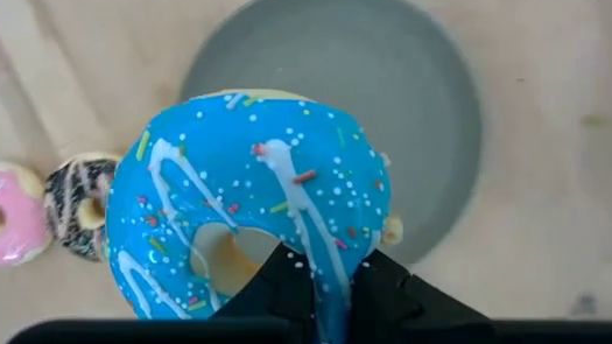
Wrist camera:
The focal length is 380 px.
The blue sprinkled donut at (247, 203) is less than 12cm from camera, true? Yes
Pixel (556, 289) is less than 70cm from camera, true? Yes
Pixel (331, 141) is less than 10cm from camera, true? Yes
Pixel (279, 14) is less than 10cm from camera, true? No
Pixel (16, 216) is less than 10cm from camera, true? No
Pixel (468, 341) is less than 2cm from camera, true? No
